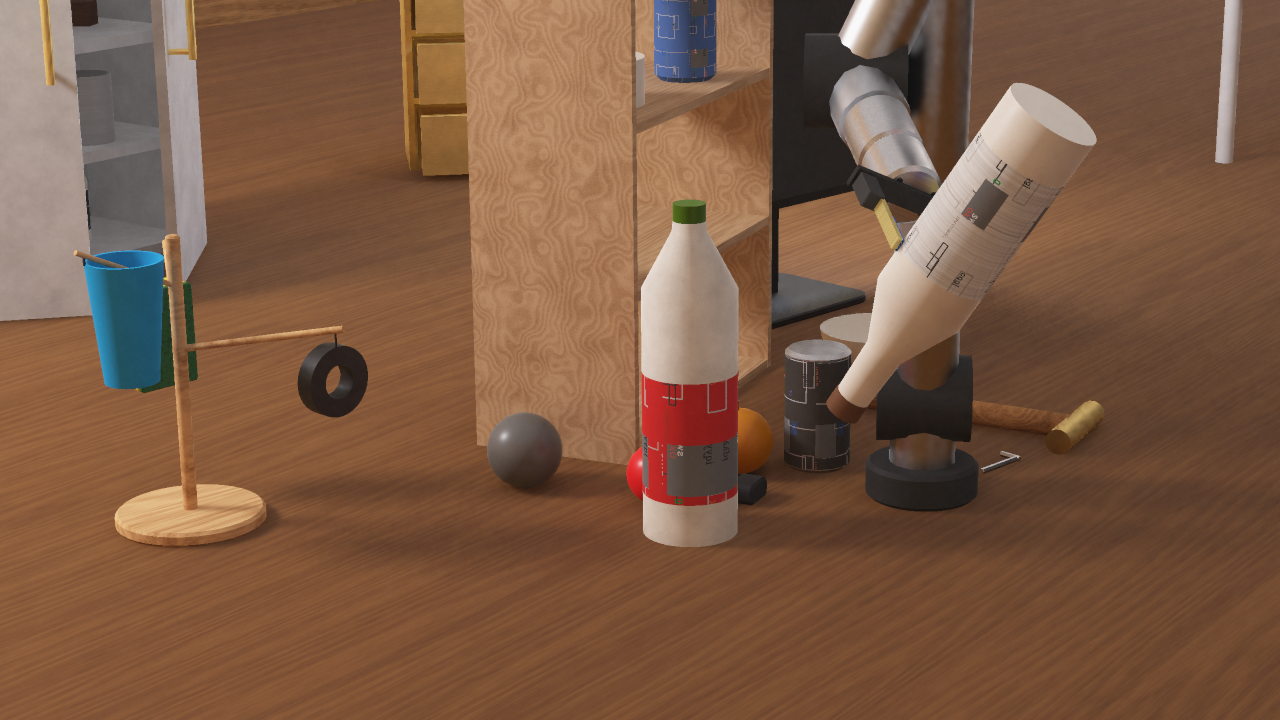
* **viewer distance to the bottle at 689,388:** 2.06 metres
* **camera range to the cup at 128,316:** 2.04 metres
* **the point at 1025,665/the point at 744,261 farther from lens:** The point at 744,261
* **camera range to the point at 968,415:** 2.16 metres
